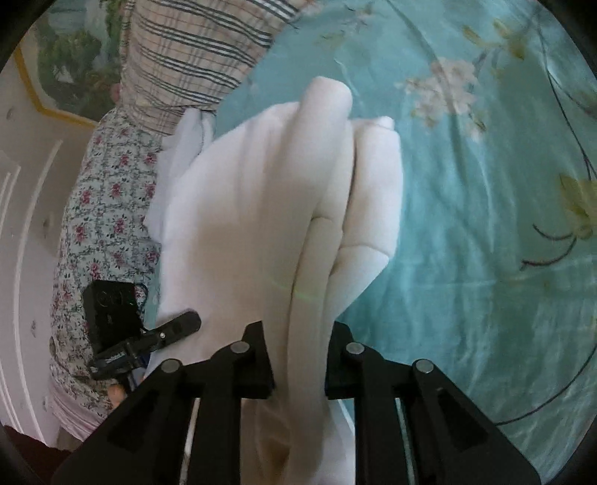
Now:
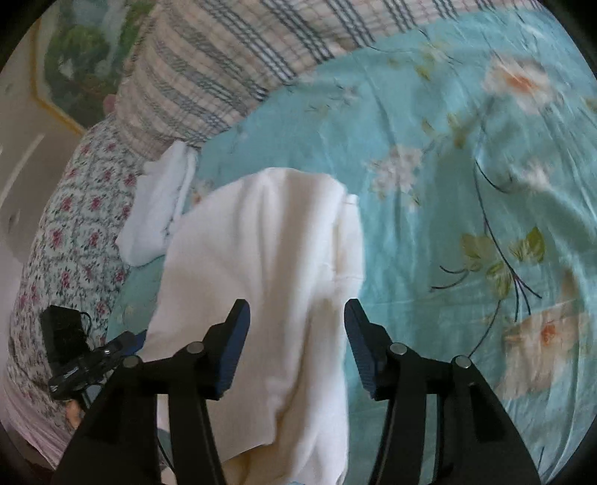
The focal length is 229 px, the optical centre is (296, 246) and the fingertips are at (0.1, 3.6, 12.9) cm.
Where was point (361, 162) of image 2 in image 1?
[395, 84]
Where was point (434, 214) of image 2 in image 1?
[510, 144]
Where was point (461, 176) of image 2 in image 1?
[535, 93]
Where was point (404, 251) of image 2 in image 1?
[475, 200]
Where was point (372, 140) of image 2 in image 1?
[403, 57]
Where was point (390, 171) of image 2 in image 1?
[435, 90]
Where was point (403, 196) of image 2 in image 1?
[461, 119]
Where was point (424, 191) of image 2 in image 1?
[487, 112]
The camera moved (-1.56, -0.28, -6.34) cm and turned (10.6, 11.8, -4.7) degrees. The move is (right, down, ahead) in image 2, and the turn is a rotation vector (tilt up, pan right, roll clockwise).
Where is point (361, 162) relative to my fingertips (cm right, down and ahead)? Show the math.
Same point in image 1: (395, 84)
Lens distortion: too large to triangulate
Depth by eye ~ 23.1 cm
Right of the camera ~ 7.1 cm
Down from the camera ~ -9.1 cm
Offset = (right, down, depth) - fingertips = (7.1, -9.1, 23.1) - (0.1, 3.6, 12.9) = (7.0, -12.7, 10.2) cm
Is that point where the fingertips would close? no
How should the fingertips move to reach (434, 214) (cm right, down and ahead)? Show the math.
Same point in image 1: (510, 144)
Lens distortion: too large to triangulate
Depth by eye ~ 16.0 cm
Right of the camera ~ 11.2 cm
Down from the camera ~ -2.5 cm
Offset = (right, down, depth) - fingertips = (11.2, -2.5, 16.0) - (0.1, 3.6, 12.9) = (11.1, -6.1, 3.1) cm
Is that point where the fingertips would close? no
